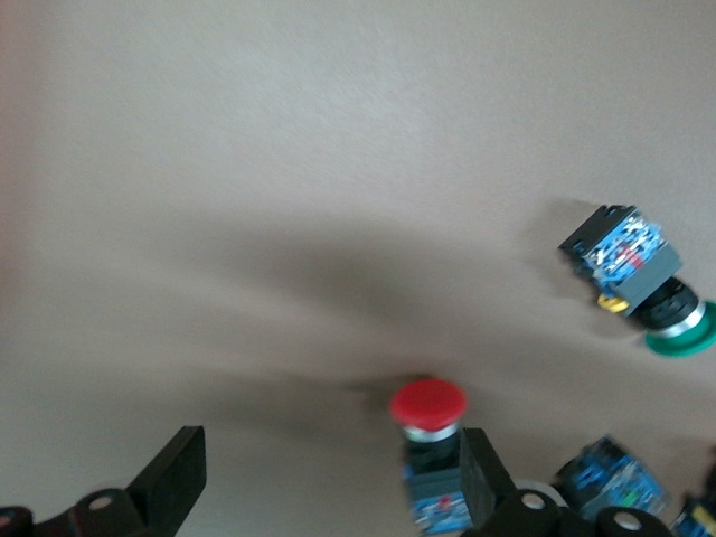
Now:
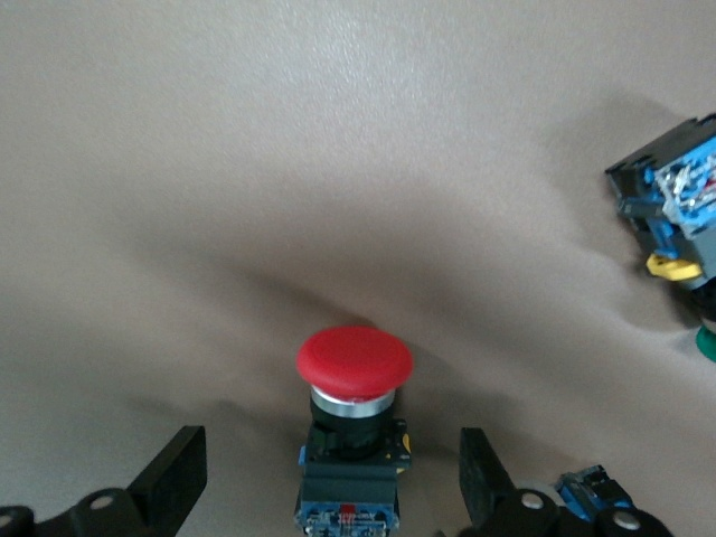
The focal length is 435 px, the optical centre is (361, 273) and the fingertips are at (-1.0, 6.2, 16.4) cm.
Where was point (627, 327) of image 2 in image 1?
[597, 340]
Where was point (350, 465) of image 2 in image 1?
[441, 471]
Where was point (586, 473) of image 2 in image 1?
[599, 442]
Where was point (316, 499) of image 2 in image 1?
[424, 498]
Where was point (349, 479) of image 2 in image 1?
[442, 480]
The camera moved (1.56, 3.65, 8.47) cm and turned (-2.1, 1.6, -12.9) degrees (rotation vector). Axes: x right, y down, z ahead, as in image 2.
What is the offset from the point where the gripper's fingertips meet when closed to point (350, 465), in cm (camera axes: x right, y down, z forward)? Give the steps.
In image 1: (441, 471)
Lens distortion: small
Without the rotation = (441, 471) rotated by (2.1, -1.6, 12.9) degrees = (384, 463)
Parallax in x = 384 - 350 = 34 px
Pixels from centre = 384 - 361 = 23 px
Depth = (focal length * move right - pixels from centre * move ahead) / parallax = (435 * 1.56 - 23 * 8.47) / 34 = (678.6 - 194.81) / 34 = 483.79 / 34 = 14.2 cm
Right of the camera = (x - centre x) * depth / focal length = (350 - 361) * 14.2 / 435 = -0.4 cm
Down from the camera = (y - centre y) * depth / focal length = (465 - 273) * 14.2 / 435 = 6.3 cm
Offset = (right, down, depth) - fingertips = (-0.4, 6.3, 14.2) - (-1.0, 6.2, 16.4) = (0.6, 0.1, -2.2) cm
Between the fingers? yes
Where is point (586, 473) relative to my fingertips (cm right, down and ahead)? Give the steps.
In image 1: (599, 442)
Lens distortion: small
Without the rotation = (599, 442) rotated by (2.1, -1.6, 12.9) degrees = (540, 468)
Parallax in x = 540 - 586 = -46 px
Pixels from centre = 540 - 361 = 179 px
Depth = (focal length * move right - pixels from centre * move ahead) / parallax = (435 * 1.56 - 179 * 8.47) / (-46) = (678.6 - 1516.13) / (-46) = -837.53 / (-46) = 18.2 cm
Right of the camera ~ 9.5 cm
Down from the camera ~ 8.5 cm
Offset = (right, down, depth) - fingertips = (9.5, 8.5, 18.2) - (-1.0, 6.2, 16.4) = (10.5, 2.3, 1.8) cm
Between the fingers? no
